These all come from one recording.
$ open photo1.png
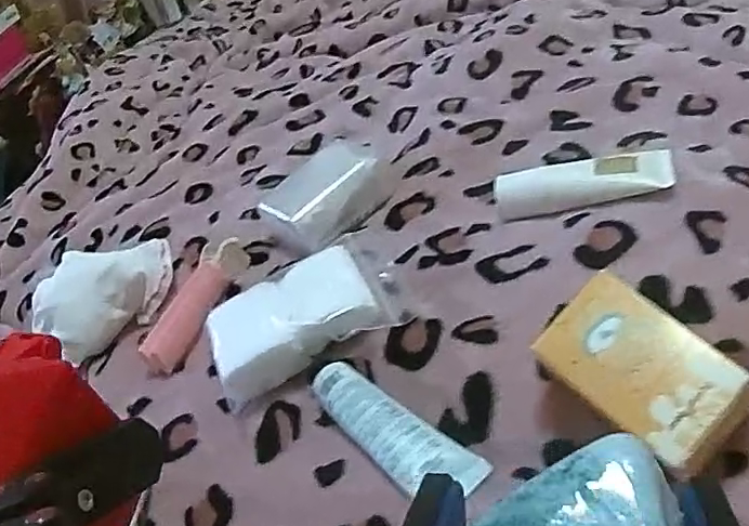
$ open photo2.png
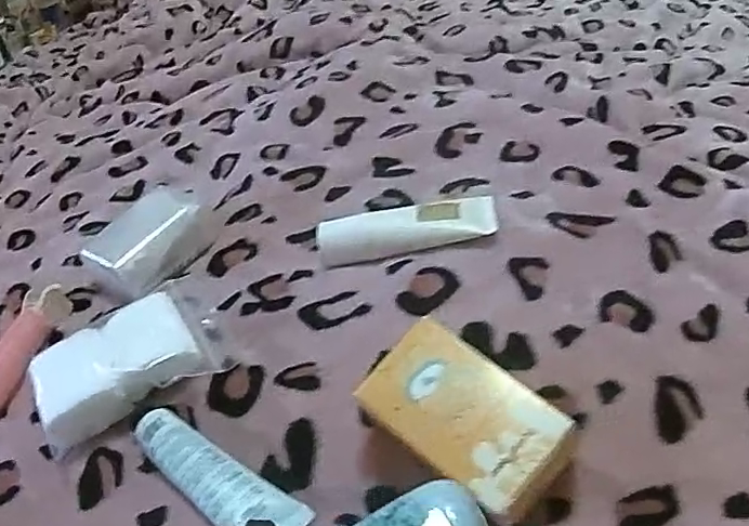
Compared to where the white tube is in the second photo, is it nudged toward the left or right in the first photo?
right
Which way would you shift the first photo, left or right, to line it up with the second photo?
left
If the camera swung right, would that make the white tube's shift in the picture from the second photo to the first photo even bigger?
no
